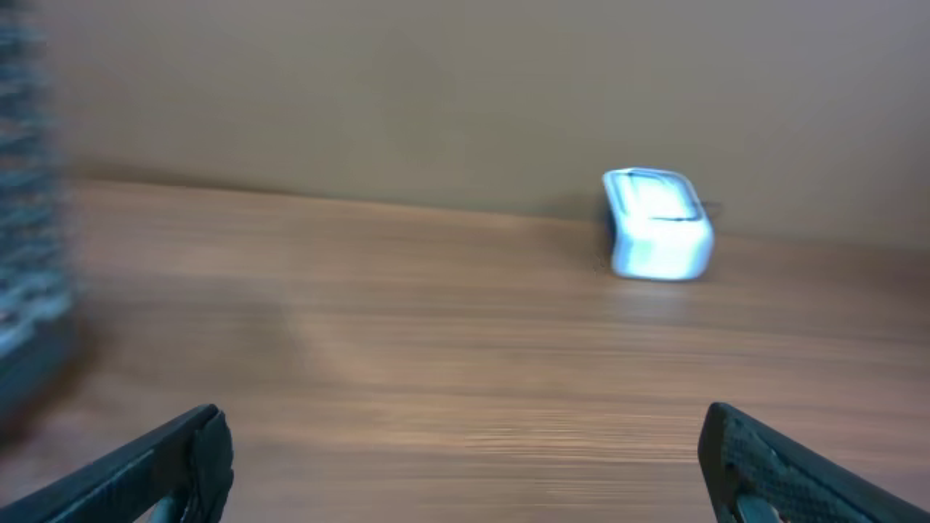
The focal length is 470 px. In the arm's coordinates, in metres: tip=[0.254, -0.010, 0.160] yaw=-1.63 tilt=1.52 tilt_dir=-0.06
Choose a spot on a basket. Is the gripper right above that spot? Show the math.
Basket: pixel (29, 218)
Where the gripper would land: below the picture
Offset right in the picture ≈ -0.244 m
Offset up in the picture ≈ 0.177 m
Picture right, in the arm's axes = (cos(yaw), sin(yaw)) = (cos(-1.63), sin(-1.63)) = (-0.059, -0.998)
Picture up, in the arm's axes = (-sin(yaw), cos(yaw)) = (0.998, -0.059)
Move = offset right × picture right + offset up × picture up = -0.244 × (-0.059, -0.998) + 0.177 × (0.998, -0.059) = (0.191, 0.233) m
New position = tip + move = (0.254, -0.010) + (0.191, 0.233) = (0.445, 0.223) m
Length of the move = √(0.191² + 0.233²) = 0.301 m
Lined up (within 0.02 m)? 0.301 ≥ 0.02, so no
